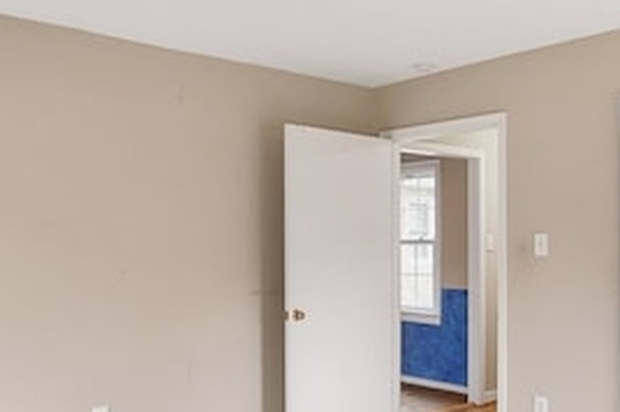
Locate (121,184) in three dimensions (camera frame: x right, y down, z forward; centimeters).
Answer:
(-97, -10, 370)

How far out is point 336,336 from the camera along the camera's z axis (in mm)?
4231

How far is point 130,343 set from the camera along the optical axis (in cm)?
368

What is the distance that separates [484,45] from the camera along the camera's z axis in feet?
12.3

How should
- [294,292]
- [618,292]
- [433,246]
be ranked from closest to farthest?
[618,292] < [294,292] < [433,246]

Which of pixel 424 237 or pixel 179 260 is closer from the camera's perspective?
pixel 179 260

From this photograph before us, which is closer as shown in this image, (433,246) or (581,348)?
(581,348)

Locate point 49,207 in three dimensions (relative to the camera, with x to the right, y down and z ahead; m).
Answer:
(-1.25, 0.02, 3.47)

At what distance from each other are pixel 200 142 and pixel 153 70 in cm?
45

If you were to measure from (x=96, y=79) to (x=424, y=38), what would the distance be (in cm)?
170

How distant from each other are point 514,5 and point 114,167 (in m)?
2.12

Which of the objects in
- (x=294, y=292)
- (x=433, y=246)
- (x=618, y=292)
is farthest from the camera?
(x=433, y=246)

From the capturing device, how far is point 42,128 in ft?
11.4

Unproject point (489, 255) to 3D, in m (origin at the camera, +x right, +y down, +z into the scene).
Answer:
(1.46, 0.41, 5.55)

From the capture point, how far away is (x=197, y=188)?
3.98m

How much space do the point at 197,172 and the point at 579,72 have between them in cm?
213

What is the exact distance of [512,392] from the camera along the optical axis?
3.79m

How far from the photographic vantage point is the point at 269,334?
422cm

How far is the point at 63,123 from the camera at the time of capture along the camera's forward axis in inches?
139

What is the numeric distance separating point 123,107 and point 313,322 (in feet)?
5.26

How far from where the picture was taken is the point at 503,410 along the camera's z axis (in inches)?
151

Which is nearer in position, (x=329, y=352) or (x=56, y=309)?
(x=56, y=309)

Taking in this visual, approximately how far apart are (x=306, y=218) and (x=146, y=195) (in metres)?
0.92
